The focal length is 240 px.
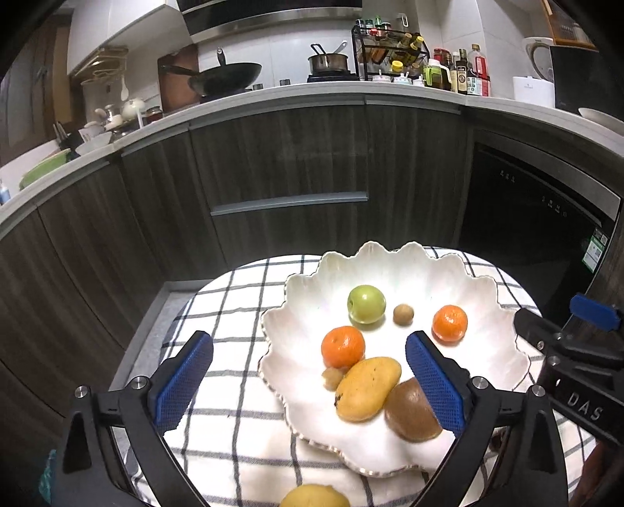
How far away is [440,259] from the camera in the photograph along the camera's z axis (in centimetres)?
29.6

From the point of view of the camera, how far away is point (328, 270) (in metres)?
0.313

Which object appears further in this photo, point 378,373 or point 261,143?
point 261,143

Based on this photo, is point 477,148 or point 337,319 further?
point 477,148

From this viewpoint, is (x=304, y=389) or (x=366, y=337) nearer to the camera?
(x=304, y=389)

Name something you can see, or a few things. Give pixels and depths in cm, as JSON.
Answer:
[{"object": "checked cloth", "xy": [230, 406], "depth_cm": 22.3}, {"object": "brown kiwi", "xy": [410, 411], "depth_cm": 16.0}]

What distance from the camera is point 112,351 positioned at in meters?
0.641

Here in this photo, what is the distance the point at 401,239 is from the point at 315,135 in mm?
523

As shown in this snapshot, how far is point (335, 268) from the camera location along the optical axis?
1.039 feet

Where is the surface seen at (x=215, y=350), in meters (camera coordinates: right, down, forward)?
(-0.124, 0.113, 0.287)

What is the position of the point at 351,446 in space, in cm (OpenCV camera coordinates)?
(3.6, 15.4, 16.0)

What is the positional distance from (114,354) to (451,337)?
1.042 metres

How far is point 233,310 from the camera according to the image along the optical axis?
0.346 m

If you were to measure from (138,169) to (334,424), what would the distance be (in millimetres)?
1023

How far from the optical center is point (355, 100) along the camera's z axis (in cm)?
61.0

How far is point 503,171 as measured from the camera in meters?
0.503

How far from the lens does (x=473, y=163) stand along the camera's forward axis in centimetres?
65.4

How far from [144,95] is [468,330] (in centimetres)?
177.6
